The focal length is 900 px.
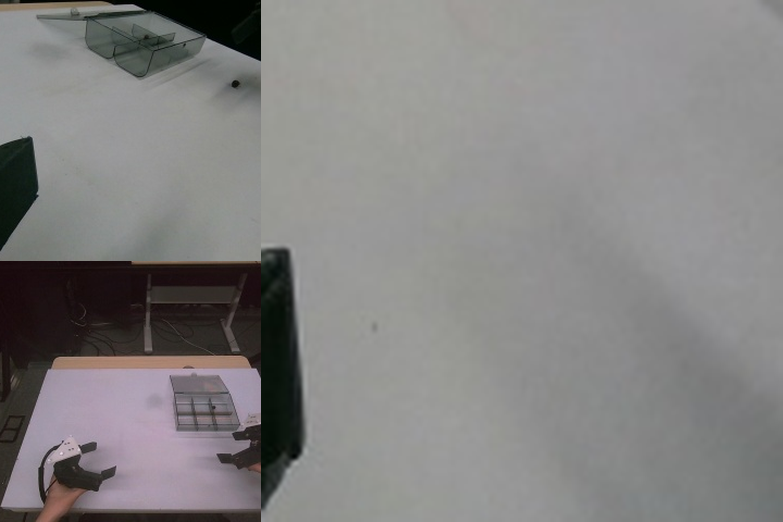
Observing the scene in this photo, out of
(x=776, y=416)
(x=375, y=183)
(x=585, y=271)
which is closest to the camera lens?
(x=776, y=416)

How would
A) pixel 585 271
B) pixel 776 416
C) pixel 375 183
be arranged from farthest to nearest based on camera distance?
1. pixel 375 183
2. pixel 585 271
3. pixel 776 416

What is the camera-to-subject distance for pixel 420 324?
0.622ft

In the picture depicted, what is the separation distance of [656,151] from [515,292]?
0.04 meters

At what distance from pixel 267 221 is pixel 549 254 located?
0.07m

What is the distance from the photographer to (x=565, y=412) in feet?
0.57

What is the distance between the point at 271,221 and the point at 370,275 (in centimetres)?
3.0

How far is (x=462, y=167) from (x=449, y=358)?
4.2cm

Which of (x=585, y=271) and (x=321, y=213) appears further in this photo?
(x=321, y=213)

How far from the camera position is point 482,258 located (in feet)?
0.62

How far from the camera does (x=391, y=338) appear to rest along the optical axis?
0.19m

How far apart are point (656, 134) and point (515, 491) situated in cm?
7.7

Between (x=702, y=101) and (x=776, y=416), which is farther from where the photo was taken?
(x=702, y=101)

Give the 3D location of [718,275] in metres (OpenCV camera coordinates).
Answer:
(0.039, 0.003, 0.173)

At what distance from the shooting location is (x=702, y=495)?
0.527 ft

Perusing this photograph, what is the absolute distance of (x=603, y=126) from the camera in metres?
0.19

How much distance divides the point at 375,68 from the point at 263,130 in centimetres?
3.0

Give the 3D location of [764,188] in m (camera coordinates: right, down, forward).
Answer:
(0.049, -0.015, 0.176)

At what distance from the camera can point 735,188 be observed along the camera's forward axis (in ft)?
0.58

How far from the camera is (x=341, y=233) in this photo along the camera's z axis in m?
0.20

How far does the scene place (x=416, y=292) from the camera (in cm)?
19.3

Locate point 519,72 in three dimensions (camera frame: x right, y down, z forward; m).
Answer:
(0.000, -0.043, 0.204)

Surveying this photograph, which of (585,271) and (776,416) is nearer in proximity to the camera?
(776,416)
